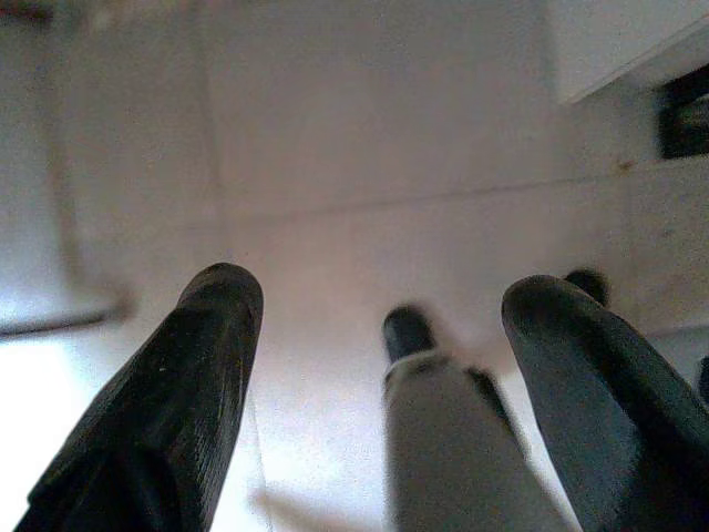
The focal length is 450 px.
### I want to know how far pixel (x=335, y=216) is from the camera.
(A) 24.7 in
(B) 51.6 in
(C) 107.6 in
(A)

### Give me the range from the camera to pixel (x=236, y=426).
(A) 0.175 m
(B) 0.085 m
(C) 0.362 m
(B)

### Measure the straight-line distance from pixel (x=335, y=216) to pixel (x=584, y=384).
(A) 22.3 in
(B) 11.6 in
(A)

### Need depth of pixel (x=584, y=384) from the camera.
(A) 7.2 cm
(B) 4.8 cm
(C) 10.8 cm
(A)

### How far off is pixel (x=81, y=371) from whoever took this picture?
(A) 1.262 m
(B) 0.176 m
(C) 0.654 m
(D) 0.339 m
(C)

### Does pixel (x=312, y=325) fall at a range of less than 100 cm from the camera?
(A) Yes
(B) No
(A)

